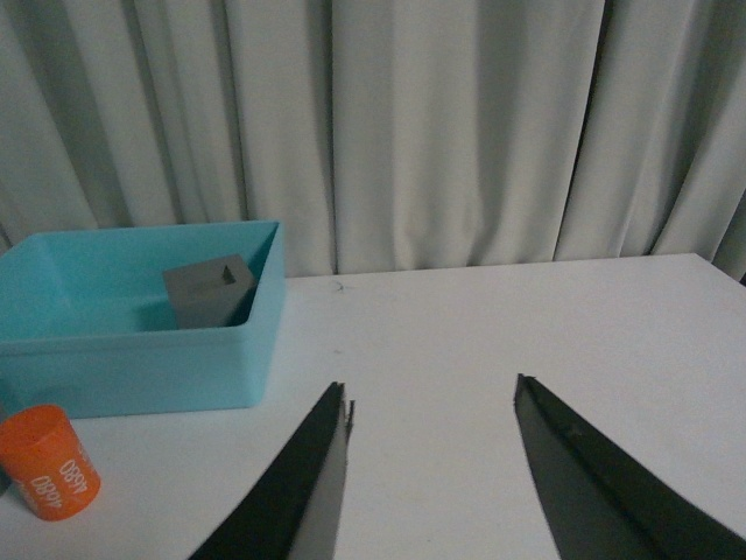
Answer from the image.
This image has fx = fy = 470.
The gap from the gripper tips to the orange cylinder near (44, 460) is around 352mm.
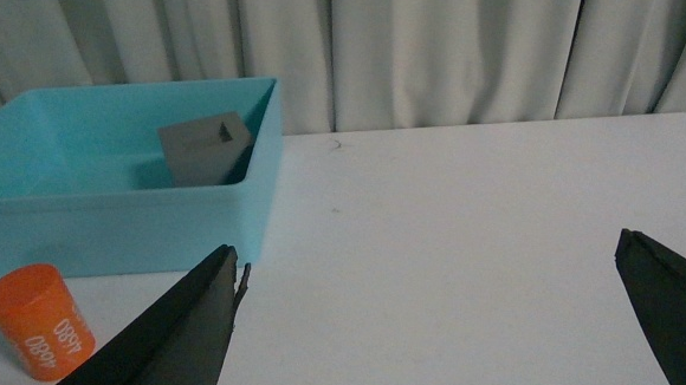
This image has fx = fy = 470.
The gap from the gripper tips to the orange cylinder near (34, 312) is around 348mm.
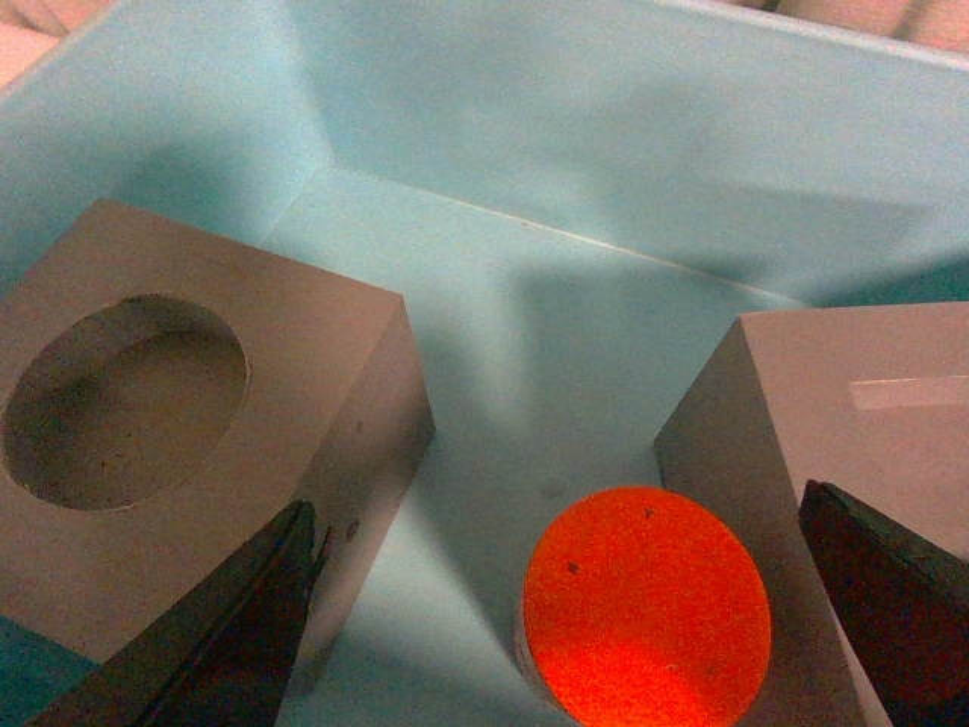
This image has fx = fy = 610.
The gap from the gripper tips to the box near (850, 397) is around 80mm.
